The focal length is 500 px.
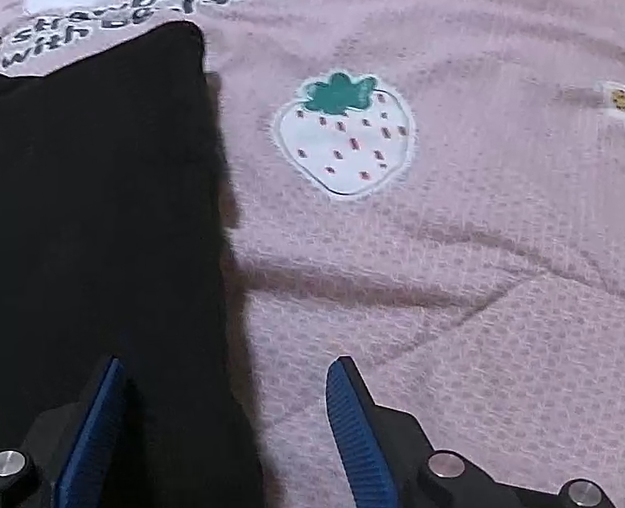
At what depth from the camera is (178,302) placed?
0.14m

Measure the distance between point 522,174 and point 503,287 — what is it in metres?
0.05

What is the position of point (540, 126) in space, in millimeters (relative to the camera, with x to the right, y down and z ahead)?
(104, -55, 199)

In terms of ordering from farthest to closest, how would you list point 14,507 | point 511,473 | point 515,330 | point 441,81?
point 441,81 > point 515,330 > point 511,473 > point 14,507

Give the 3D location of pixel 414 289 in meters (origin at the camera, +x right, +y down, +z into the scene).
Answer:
(0.033, 0.011, 0.158)

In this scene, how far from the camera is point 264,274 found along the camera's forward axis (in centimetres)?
16.3

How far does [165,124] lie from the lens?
18.2 cm

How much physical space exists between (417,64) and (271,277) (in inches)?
5.29

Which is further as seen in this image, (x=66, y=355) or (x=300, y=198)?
(x=300, y=198)

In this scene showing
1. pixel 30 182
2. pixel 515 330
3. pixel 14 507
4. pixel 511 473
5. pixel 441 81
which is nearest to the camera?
pixel 14 507

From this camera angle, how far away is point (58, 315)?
142mm

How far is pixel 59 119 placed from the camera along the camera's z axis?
192 mm

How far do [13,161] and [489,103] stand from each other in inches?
8.43

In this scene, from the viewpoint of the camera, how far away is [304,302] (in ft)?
0.52

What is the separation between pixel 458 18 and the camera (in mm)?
244

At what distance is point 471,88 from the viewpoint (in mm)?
214

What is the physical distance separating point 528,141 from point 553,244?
2.08 inches

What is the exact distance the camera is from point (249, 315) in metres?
0.15

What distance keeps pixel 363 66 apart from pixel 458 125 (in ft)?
0.19

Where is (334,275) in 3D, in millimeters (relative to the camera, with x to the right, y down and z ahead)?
(7, 7, 162)

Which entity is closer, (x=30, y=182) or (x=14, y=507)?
(x=14, y=507)

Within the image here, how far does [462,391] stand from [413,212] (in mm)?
68

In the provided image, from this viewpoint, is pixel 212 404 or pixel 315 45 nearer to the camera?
pixel 212 404
